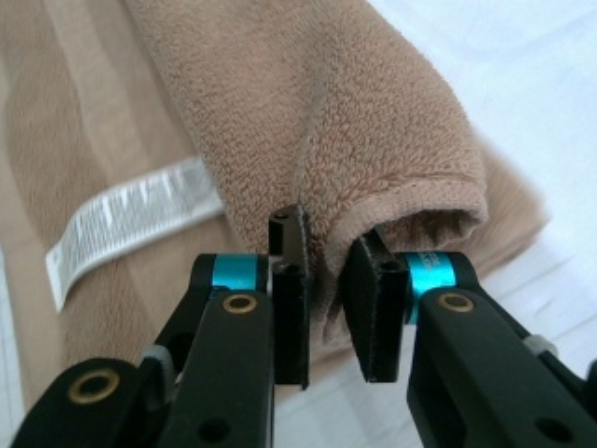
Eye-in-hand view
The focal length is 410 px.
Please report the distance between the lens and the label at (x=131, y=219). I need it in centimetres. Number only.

17.1

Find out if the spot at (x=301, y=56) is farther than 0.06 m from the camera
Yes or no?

yes

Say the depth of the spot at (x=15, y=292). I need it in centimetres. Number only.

17.0

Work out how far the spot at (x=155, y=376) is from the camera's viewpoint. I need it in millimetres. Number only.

60

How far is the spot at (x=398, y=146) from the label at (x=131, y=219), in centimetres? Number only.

11.9

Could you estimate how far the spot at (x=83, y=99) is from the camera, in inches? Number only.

8.6

